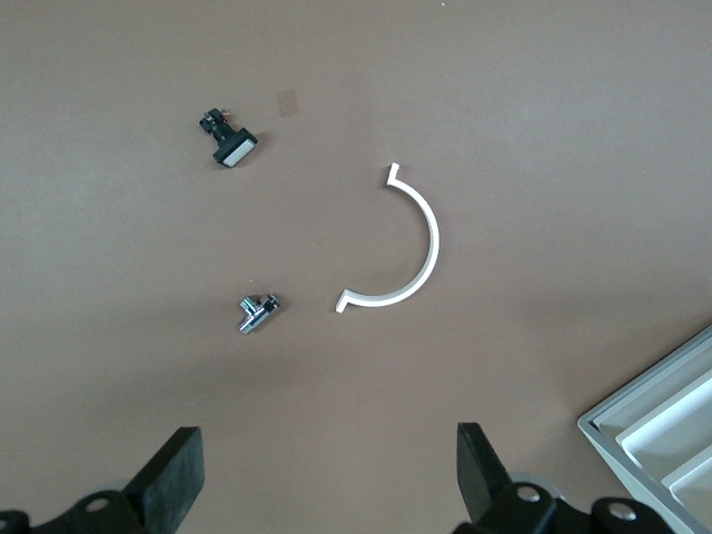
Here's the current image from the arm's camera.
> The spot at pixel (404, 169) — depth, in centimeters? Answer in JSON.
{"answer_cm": 53.2}
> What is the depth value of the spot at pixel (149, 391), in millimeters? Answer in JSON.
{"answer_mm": 575}
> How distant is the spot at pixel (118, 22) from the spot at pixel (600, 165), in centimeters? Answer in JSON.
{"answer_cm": 60.5}
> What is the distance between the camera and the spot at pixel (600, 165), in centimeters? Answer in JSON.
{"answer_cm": 53.3}
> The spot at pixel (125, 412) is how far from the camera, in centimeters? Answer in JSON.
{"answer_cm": 57.9}
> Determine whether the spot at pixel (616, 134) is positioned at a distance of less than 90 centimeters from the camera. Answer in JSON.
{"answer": true}
